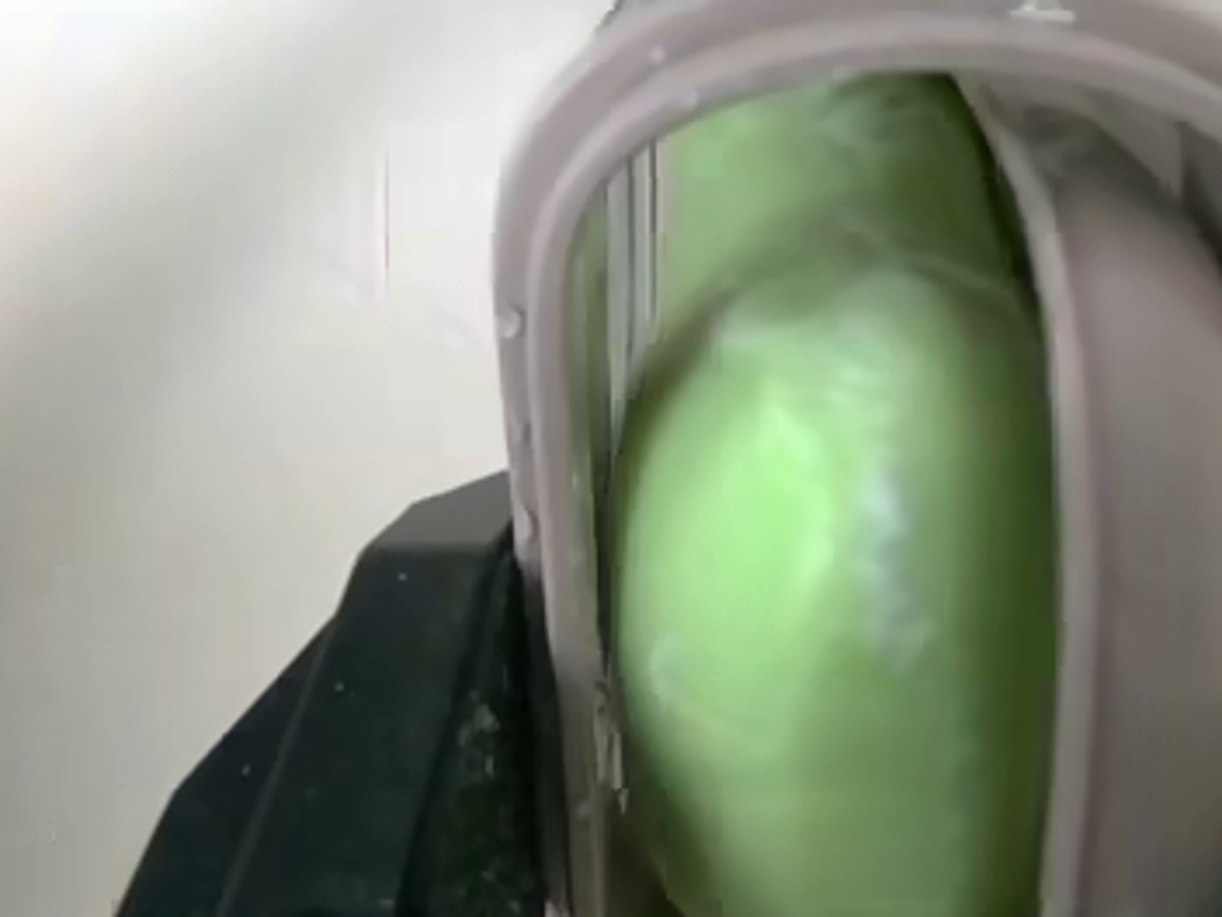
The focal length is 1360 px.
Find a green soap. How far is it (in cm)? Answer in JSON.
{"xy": [834, 488], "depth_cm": 5.9}
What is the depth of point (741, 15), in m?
0.064
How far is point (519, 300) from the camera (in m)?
0.068
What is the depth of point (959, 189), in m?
0.065
